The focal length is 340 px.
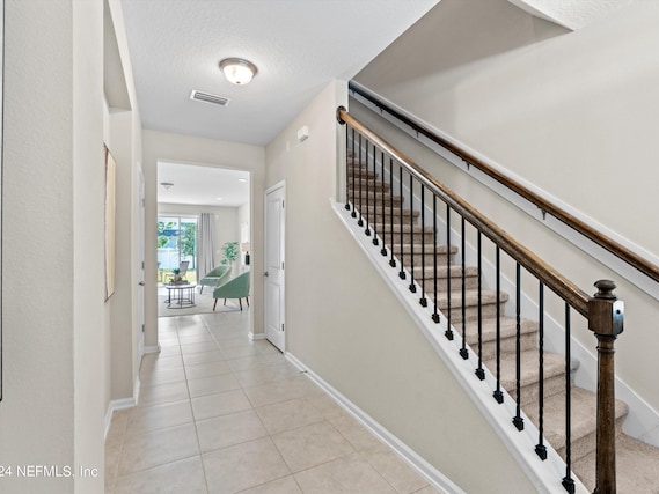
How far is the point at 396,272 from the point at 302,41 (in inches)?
67.5

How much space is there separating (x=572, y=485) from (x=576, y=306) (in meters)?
0.71

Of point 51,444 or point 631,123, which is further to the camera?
point 631,123

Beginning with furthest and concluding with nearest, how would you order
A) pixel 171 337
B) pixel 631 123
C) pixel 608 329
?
pixel 171 337
pixel 631 123
pixel 608 329

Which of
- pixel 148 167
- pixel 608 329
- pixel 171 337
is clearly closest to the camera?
pixel 608 329

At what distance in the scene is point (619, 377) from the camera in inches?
76.9

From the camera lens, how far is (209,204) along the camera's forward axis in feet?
35.9

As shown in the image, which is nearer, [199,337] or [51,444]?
[51,444]

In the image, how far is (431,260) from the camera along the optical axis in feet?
9.10

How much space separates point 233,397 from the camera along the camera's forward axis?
2911mm

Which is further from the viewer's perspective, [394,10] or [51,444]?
[394,10]

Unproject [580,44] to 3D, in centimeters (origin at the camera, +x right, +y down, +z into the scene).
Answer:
(162, -130, 214)

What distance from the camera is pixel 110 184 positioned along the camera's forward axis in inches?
90.7

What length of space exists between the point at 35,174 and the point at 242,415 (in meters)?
2.26

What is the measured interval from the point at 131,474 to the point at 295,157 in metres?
2.93

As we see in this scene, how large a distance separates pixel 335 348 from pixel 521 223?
1775 mm

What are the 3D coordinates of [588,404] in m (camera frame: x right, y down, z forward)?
(1.46, 0.88, 1.86)

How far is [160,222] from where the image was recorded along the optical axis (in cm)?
1140

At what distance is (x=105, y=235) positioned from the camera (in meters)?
2.10

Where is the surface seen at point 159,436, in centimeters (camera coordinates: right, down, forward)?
(-114, 127, 232)

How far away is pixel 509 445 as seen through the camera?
1466 millimetres

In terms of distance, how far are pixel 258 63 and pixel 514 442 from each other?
288 centimetres

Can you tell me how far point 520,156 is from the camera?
8.14ft
